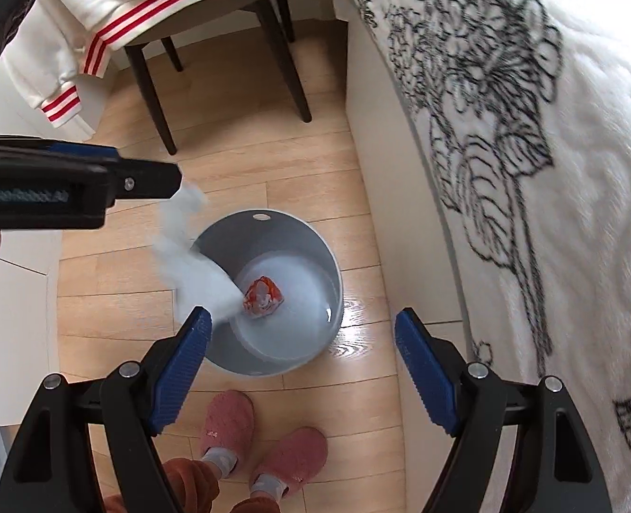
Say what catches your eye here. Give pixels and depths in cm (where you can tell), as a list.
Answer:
- dark-legged chair (289, 69): 57.3 cm
- grey round trash bin (299, 235)
- white tissue (197, 259)
- red crumpled wrapper (262, 298): 56.8 cm
- white floral quilt (540, 121): 9.1 cm

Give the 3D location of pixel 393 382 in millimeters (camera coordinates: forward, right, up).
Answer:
(578, 171, -275)

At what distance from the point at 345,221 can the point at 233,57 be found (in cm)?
74.9

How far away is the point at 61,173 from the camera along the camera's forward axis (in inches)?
2.21

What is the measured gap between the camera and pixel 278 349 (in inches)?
22.05

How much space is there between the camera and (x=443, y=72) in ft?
0.528

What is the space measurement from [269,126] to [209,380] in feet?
2.227

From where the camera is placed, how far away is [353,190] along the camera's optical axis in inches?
27.20

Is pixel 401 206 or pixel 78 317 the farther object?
pixel 78 317

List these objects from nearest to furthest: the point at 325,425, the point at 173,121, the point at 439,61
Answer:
the point at 439,61
the point at 325,425
the point at 173,121

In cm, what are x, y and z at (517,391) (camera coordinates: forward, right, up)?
(6.9, 6.4, -4.4)

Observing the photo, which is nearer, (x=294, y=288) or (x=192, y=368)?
(x=192, y=368)

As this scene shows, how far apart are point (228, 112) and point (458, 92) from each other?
0.786 metres

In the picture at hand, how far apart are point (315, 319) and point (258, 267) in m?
0.160

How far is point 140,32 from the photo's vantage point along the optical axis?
0.270 m

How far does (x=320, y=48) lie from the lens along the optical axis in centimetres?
82.8

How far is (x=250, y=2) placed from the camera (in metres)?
0.364

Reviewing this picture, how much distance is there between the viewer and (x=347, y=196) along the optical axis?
688 mm
